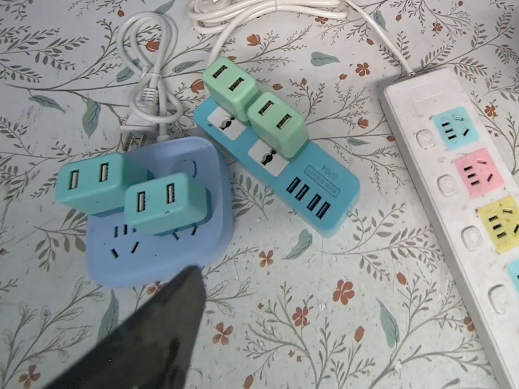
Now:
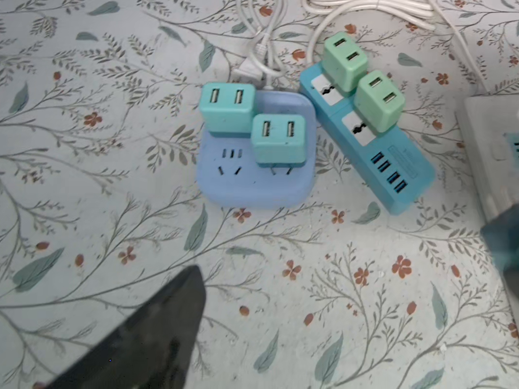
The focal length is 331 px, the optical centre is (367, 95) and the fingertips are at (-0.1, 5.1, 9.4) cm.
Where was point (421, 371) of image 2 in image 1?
out of view
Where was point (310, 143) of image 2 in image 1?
[216, 190]
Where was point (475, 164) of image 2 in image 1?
[406, 156]
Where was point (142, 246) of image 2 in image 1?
[46, 361]
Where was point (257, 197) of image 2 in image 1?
[164, 269]
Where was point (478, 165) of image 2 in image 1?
[408, 158]
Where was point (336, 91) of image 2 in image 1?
[237, 122]
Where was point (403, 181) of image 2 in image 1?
[325, 203]
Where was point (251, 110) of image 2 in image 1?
[121, 184]
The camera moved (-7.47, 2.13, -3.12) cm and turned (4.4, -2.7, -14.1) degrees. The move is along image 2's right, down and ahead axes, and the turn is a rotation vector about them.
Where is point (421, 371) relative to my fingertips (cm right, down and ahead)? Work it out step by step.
Same point in image 1: out of view, so can't triangulate
Depth ~ 25.2 cm
Right of the camera ~ 4.1 cm
Down from the camera ~ 19.7 cm
From the fingertips = (right, down, depth) - fingertips = (4.1, 19.7, 25.2) - (-0.1, 5.1, 9.4) = (4.2, 14.6, 15.8) cm
Between the fingers? no
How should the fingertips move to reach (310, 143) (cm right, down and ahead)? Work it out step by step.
Same point in image 1: (216, 190)
Lens distortion: small
Corrected for the turn = (216, 190) rotated by (-4.4, 2.7, 14.1) degrees = (210, 177)
Parallax in x = 210 - 310 = -100 px
Pixels from centre = 210 - 367 = -157 px
Depth = (focal length * move right - pixels from centre * move ahead) / parallax = (331 * (-7.47) - (-157) * (-3.12)) / (-100) = (-2472.57 - 489.84) / (-100) = -2962.41 / (-100) = 29.6 cm
Right of the camera ~ -5.1 cm
Down from the camera ~ 4.0 cm
From the fingertips = (right, down, depth) - fingertips = (-5.1, 4.0, 29.6) - (-0.1, 5.1, 9.4) = (-5.0, -1.1, 20.2) cm
Between the fingers? no
